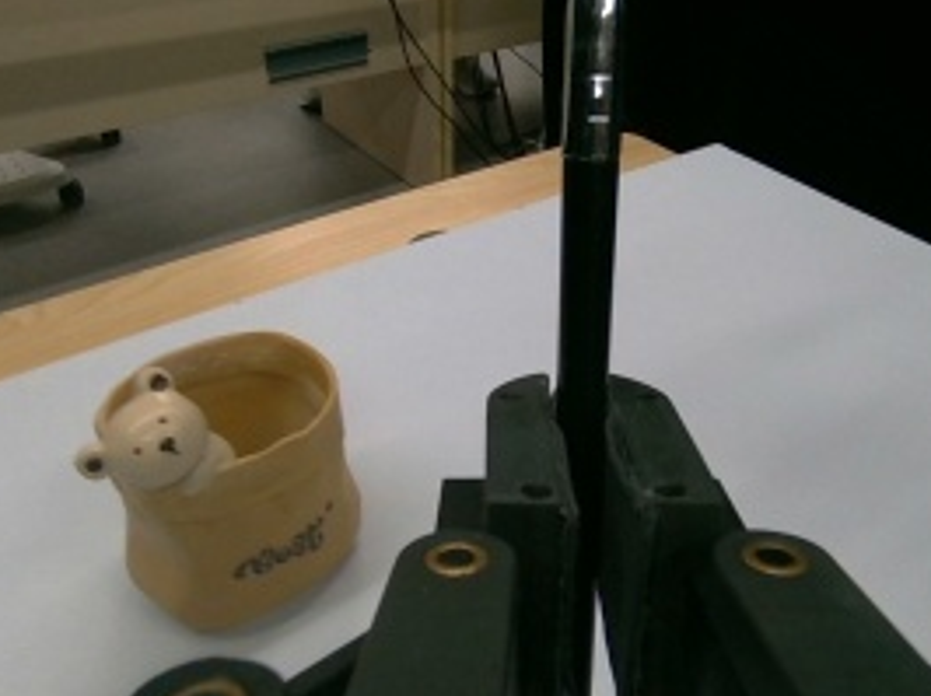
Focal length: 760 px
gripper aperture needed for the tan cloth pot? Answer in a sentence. A gripper closing on the tan cloth pot needs an opening of about 0.078 metres.
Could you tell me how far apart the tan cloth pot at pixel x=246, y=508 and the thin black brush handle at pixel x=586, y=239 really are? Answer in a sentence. The straight-line distance between the tan cloth pot and the thin black brush handle is 0.182 metres.
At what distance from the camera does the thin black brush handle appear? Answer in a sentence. The picture puts the thin black brush handle at a depth of 0.089 metres.
